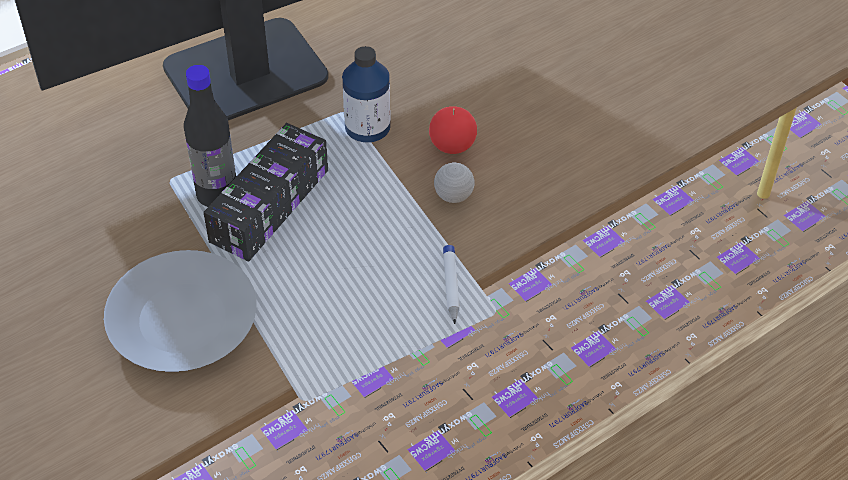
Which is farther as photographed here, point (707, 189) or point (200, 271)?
point (707, 189)

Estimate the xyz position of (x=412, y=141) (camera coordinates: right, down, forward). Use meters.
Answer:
(-0.017, -0.145, 1.982)

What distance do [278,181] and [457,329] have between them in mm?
323

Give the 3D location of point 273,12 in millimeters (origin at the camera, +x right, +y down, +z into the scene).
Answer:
(-242, -366, 2165)

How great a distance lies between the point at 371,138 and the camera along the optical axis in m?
1.974

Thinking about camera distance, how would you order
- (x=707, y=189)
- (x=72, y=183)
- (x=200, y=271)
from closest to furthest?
1. (x=200, y=271)
2. (x=72, y=183)
3. (x=707, y=189)

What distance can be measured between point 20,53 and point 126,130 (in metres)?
0.702

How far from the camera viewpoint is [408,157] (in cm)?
196.1

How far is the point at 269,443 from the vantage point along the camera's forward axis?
254.2cm

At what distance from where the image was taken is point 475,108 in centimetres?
202.7

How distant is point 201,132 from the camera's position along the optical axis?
1.784 m

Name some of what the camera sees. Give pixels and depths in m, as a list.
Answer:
- plate [180,310]: 1.775 m
- bottle [207,138]: 1.789 m

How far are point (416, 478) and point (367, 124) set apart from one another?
82.1 centimetres

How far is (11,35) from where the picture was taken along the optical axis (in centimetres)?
258.8

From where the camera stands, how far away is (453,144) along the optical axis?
6.320 feet

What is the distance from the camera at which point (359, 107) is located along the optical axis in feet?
6.319

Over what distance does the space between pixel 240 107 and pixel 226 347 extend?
44.5 cm

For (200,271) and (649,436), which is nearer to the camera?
(649,436)
